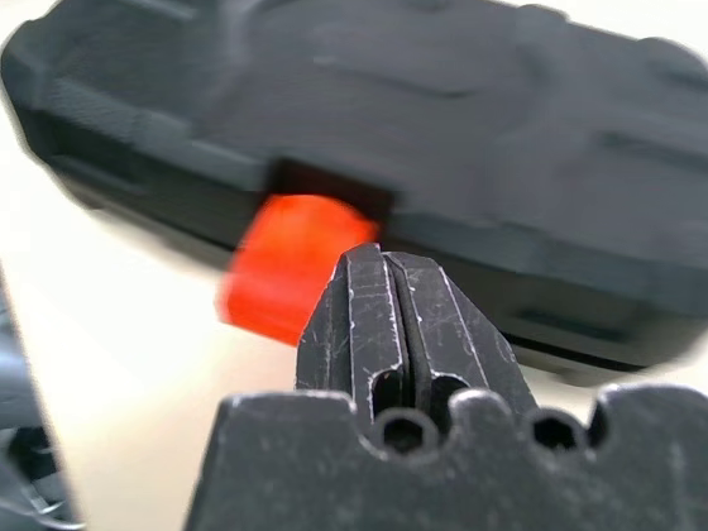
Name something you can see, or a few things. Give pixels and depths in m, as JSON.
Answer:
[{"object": "orange latch", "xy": [285, 282], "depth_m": 0.116}]

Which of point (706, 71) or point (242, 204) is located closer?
point (242, 204)

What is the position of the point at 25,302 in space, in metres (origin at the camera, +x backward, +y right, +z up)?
(-0.174, -0.115, -0.013)

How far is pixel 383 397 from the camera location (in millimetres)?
64

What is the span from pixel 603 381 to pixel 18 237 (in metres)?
0.217

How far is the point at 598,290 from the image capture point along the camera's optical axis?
135mm

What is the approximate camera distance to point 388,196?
0.440 feet

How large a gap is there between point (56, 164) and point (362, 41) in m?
0.114

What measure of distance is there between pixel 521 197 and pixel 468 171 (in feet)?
0.055

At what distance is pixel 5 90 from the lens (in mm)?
154

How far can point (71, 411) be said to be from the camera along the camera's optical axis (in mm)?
159

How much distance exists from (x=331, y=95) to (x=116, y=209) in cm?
9.2

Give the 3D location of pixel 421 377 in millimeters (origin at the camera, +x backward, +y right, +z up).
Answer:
(-64, 9, -14)

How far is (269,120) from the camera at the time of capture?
14.7 cm

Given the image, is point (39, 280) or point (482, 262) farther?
point (39, 280)

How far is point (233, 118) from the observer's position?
0.147 metres

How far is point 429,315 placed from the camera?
72 millimetres

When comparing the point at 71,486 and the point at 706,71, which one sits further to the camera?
the point at 706,71
